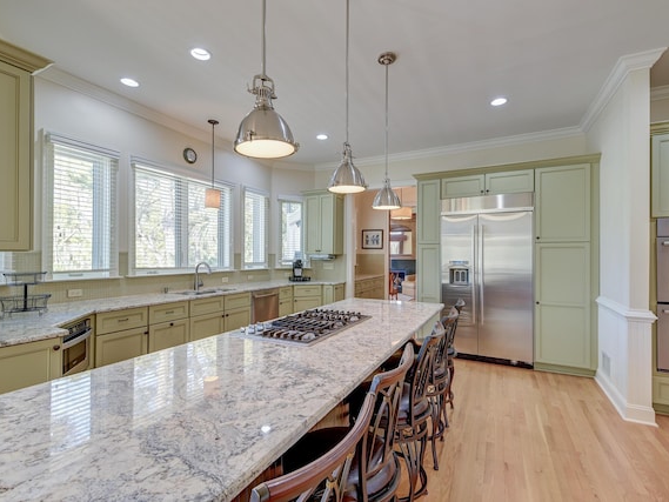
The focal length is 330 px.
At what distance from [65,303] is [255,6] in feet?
9.67

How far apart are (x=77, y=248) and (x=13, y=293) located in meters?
0.63

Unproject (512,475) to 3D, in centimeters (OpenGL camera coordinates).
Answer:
(111, -140, -207)

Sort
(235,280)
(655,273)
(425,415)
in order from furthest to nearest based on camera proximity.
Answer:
(235,280) → (655,273) → (425,415)

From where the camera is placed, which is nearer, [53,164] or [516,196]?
[53,164]

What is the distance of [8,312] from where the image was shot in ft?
7.99

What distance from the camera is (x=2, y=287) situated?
8.47 feet

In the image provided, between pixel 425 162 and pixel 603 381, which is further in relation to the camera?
pixel 425 162

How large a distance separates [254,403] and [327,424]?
29.7 inches

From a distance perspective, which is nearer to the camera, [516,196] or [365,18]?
[365,18]

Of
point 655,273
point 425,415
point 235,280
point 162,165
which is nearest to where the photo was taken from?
point 425,415

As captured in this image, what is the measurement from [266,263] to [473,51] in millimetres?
4101

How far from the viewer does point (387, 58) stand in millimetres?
2739

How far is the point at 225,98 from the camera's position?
348 centimetres

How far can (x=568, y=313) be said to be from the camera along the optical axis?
375cm

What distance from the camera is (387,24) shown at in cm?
236

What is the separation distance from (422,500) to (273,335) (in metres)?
1.25

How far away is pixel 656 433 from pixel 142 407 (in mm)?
3542

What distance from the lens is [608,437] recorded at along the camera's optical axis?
2483 millimetres

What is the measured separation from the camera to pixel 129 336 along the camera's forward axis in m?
3.02

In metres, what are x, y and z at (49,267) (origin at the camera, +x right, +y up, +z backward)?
(-2.52, -0.15, -2.94)

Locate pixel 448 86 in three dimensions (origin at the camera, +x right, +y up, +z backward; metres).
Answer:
(1.10, 1.59, -3.21)

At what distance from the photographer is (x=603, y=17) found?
2274mm
